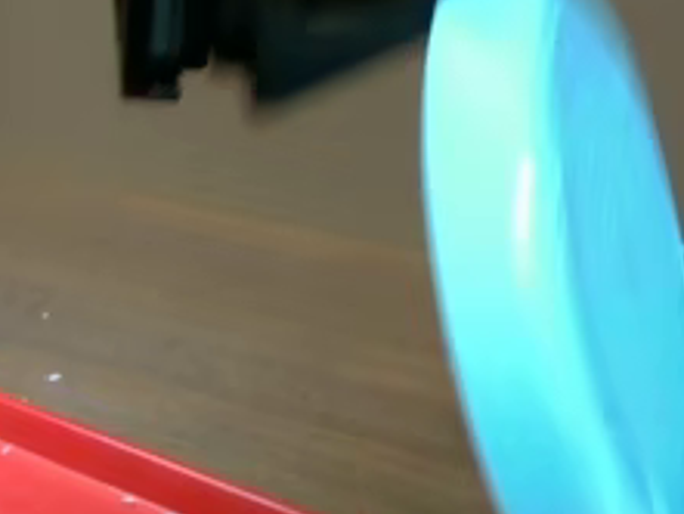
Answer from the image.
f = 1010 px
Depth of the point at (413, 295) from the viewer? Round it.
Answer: Approx. 62 cm
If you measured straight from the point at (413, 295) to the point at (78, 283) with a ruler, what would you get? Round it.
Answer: Approx. 21 cm
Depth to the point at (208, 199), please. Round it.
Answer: Approx. 75 cm
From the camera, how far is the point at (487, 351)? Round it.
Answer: Approx. 22 cm
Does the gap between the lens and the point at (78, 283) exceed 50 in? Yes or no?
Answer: No
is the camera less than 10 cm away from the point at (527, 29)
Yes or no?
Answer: No
